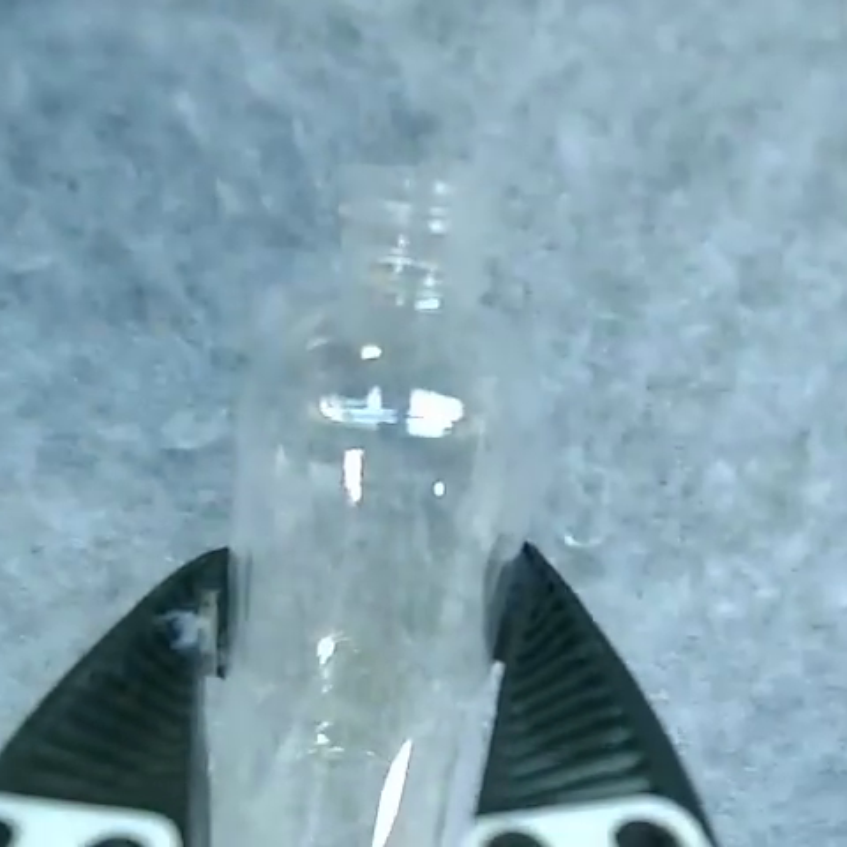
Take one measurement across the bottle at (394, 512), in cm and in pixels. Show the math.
Physical span ≈ 4.6 cm
Edge pixels: (235, 498), (524, 525)
Span in the image = √((524 − 235)² + (525 − 498)²) = 290 px
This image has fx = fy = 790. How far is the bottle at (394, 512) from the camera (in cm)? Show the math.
Distance = focal length × physical span ÷ span in the image = 790 × 4.6 ÷ 290 = 12.5 cm
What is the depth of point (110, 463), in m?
0.13
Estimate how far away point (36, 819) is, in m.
0.07
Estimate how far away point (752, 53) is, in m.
0.10
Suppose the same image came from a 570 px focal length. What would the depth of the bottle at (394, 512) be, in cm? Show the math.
Distance = focal length × physical span ÷ span in the image = 570 × 4.6 ÷ 290 = 9.0 cm
